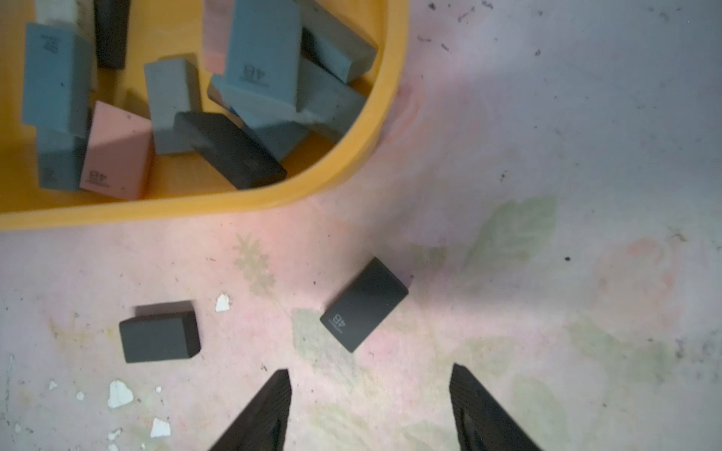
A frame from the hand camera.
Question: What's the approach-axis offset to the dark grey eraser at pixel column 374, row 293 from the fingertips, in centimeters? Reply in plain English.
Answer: Estimated 4.3 centimetres.

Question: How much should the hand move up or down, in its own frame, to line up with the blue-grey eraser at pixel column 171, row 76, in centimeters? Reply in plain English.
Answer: For the arm to point straight at the blue-grey eraser at pixel column 171, row 76, its up/down shift in the gripper's own frame is 9.7 centimetres up.

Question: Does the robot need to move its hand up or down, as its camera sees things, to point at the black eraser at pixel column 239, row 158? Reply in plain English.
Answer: Go up.

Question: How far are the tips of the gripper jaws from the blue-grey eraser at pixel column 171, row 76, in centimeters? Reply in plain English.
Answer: Estimated at 16.8 centimetres.

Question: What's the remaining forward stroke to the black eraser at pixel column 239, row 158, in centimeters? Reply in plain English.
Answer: 5.2 centimetres ahead.

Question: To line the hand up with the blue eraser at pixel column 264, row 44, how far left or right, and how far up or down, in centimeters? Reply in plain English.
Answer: Just 3.8 centimetres to the left and 10.4 centimetres up.

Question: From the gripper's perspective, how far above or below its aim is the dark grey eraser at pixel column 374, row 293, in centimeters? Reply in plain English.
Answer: The dark grey eraser at pixel column 374, row 293 is 0.2 centimetres up.

